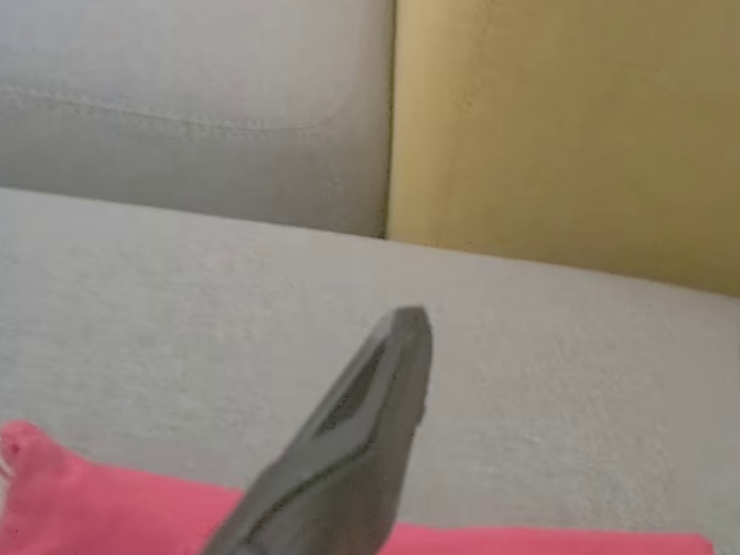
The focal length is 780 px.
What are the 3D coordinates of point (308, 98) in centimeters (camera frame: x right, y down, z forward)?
(-3.9, -12.2, 55.4)

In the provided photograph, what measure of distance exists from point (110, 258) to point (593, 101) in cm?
25.0

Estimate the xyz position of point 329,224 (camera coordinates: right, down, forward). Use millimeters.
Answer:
(-25, -36, 548)

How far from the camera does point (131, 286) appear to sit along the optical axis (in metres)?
0.326

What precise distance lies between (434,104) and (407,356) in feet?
1.277

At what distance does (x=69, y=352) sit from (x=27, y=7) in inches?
13.03

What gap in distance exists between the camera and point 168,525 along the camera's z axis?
20.1 centimetres

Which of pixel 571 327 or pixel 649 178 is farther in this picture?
pixel 649 178

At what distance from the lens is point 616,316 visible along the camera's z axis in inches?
14.46

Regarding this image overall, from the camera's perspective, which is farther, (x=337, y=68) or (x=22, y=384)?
(x=337, y=68)

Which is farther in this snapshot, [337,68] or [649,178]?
[337,68]

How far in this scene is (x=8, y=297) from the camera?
0.310 m

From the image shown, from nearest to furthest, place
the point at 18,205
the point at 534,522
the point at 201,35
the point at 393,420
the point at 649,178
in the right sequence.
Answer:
the point at 393,420 → the point at 534,522 → the point at 18,205 → the point at 649,178 → the point at 201,35

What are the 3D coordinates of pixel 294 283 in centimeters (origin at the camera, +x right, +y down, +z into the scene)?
(-3.0, 0.3, 34.5)

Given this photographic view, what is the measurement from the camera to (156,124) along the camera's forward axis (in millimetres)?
513

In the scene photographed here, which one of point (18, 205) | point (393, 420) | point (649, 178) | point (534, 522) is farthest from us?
point (649, 178)

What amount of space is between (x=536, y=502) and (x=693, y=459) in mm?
77

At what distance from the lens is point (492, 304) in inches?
14.06

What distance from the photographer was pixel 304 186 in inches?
21.21

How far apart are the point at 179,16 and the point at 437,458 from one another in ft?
1.332

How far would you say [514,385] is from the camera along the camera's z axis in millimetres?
311

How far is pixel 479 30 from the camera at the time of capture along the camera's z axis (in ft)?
1.372

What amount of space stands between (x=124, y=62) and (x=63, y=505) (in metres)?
0.382
